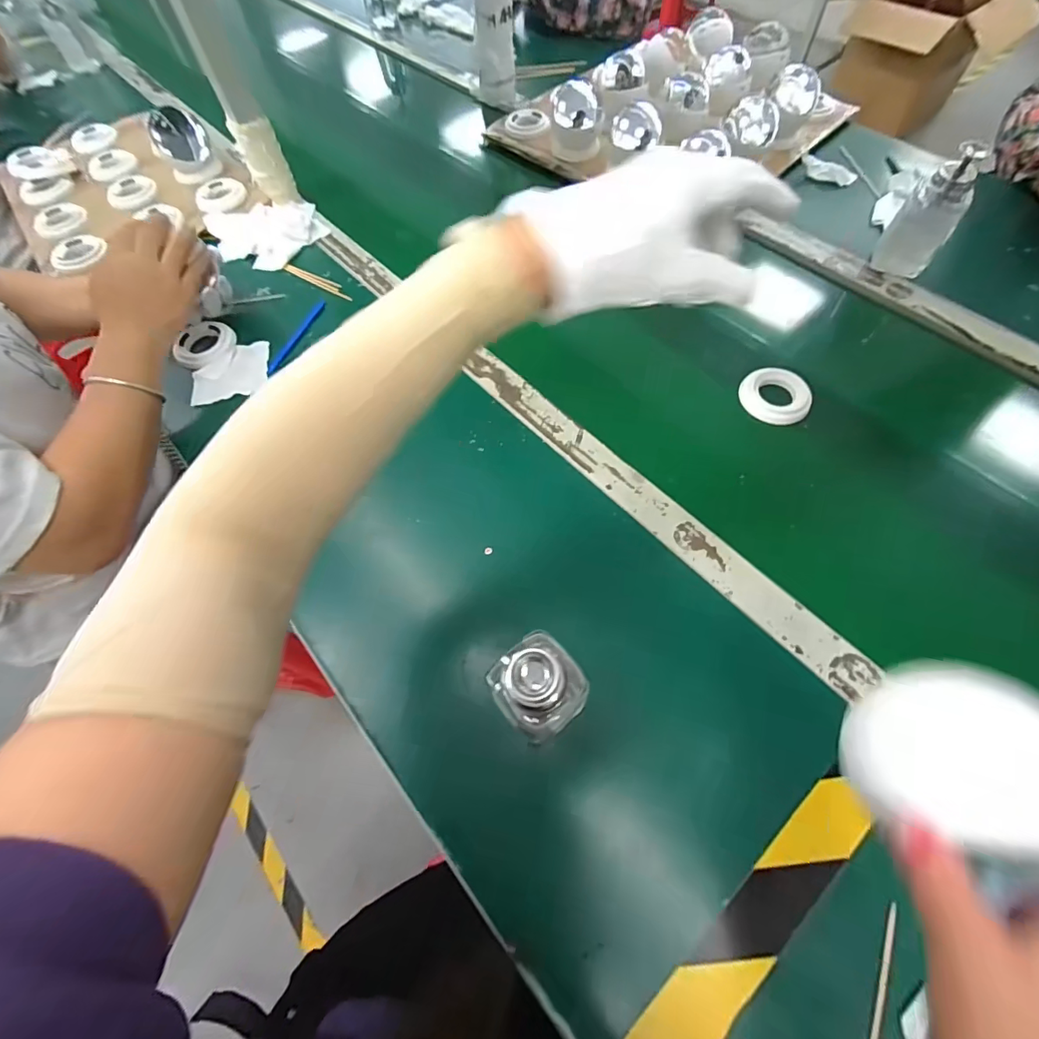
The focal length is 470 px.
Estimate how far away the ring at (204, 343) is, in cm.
57.4
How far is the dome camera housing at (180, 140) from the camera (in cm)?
72.1
